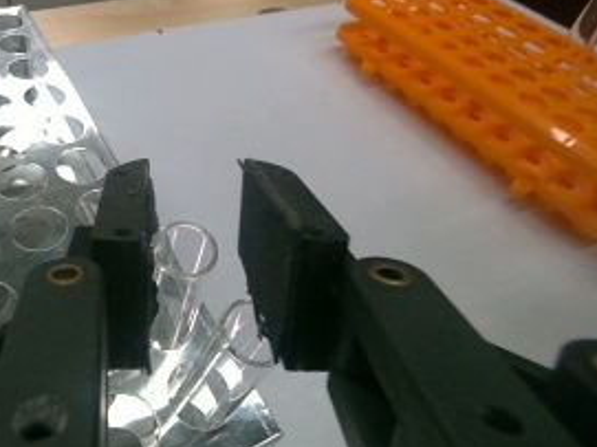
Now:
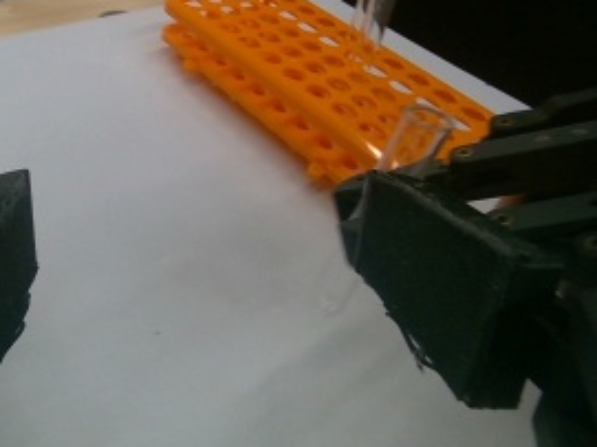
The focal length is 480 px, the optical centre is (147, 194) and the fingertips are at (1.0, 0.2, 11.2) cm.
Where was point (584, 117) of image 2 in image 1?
out of view
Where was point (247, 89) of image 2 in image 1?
[435, 94]
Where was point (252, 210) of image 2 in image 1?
[447, 222]
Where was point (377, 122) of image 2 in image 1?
out of view
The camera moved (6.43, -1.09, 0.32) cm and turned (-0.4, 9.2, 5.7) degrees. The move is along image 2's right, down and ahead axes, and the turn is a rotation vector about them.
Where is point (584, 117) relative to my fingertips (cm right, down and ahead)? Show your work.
In image 1: out of view, so can't triangulate
Estimated depth ≈ 16.8 cm
Right of the camera ≈ 15.5 cm
Down from the camera ≈ -2.7 cm
Offset = (right, down, depth) − fingertips = (15.5, -2.7, 16.8) − (1.0, 0.2, 11.2) = (14.5, -2.9, 5.6) cm
Between the fingers? no
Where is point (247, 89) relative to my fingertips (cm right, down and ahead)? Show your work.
In image 1: (435, 94)
Lens distortion: small
With the camera's turn undone = (435, 94) rotated by (0.4, -9.2, -5.7) degrees = (329, 76)
Shift in x = 329 − 247 = 82 px
Pixels from centre = 329 − 147 = 182 px
Depth = (focal length × move right − pixels from centre × move ahead) ÷ shift = (480 × 6.43 − 182 × 0.32) ÷ 82 = (3086.4 − 58.24) ÷ 82 = 3028.16 ÷ 82 = 36.9 cm
Right of the camera = (x − centre x) × depth ÷ focal length = (247 − 147) × 36.9 ÷ 480 = 7.7 cm
Down from the camera = (y − centre y) × depth ÷ focal length = (89 − 194) × 36.9 ÷ 480 = -8.1 cm
Offset = (right, down, depth) − fingertips = (7.7, -8.1, 36.9) − (1.0, 0.2, 11.2) = (6.7, -8.3, 25.7) cm
Between the fingers? no
